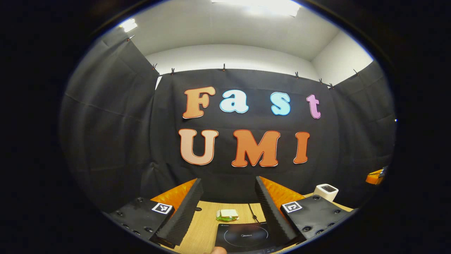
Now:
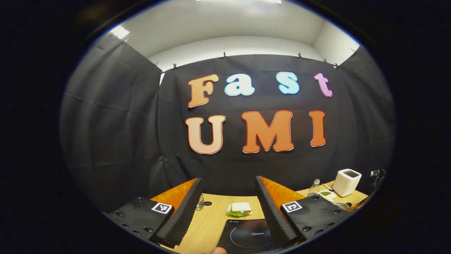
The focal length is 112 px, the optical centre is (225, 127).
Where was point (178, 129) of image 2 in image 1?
[171, 137]
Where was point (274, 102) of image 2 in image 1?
[265, 122]
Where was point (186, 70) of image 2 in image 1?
[183, 78]
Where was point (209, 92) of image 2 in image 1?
[204, 105]
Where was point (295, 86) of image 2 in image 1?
[287, 108]
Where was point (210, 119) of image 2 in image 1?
[203, 133]
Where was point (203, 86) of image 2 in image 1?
[199, 98]
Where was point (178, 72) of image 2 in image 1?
[176, 78]
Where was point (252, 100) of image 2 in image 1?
[244, 117]
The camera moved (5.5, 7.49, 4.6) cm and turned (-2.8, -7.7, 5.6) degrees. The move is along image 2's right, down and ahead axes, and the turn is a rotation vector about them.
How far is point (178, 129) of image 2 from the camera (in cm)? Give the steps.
In image 1: (171, 137)
Lens distortion: too large to triangulate
Depth: about 83.2 cm
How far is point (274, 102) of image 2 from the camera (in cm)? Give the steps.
In image 1: (265, 122)
Lens distortion: too large to triangulate
Depth: about 68.1 cm
